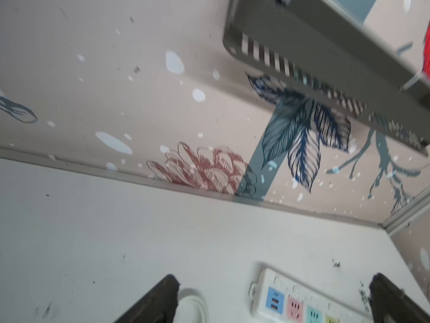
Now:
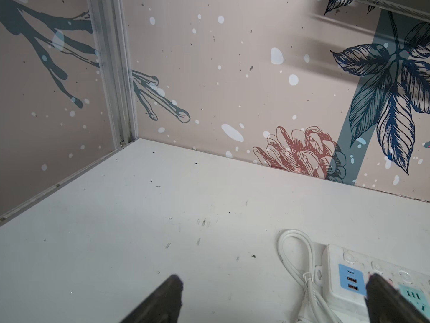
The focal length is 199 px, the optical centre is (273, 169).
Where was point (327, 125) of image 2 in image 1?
[238, 146]
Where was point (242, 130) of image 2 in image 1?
[128, 142]
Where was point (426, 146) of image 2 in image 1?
[327, 172]
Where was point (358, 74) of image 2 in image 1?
[274, 103]
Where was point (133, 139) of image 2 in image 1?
out of view
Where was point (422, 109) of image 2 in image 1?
[328, 144]
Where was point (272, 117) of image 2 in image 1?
[171, 132]
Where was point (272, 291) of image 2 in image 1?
out of view
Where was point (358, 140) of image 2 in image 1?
[270, 163]
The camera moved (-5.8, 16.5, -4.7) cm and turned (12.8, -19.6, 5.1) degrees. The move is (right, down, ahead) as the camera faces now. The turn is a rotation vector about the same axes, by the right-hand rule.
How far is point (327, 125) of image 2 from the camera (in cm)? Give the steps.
Same point in image 1: (238, 146)
Lens distortion: small
Without the rotation = (238, 146) rotated by (-12.8, 19.6, -5.1) degrees = (307, 191)
Shift in y = 191 − 125 = 66 px
Pixels from centre = 191 − 169 = 22 px
Depth = (focal length × move down − pixels from centre × move ahead) / shift = (199 × 16.5 − 22 × (-4.7)) / 66 = (3283.5 − (-103.4)) / 66 = 3386.9 / 66 = 51.3 cm
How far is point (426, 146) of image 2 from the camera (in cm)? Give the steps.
Same point in image 1: (327, 172)
Lens distortion: small
Without the rotation = (327, 172) rotated by (-12.8, 19.6, -5.1) degrees = (417, 213)
Shift in y = 213 − 146 = 67 px
Pixels from centre = 213 − 169 = 44 px
Depth = (focal length × move down − pixels from centre × move ahead) / shift = (199 × 16.5 − 44 × (-4.7)) / 67 = (3283.5 − (-206.8)) / 67 = 3490.3 / 67 = 52.1 cm
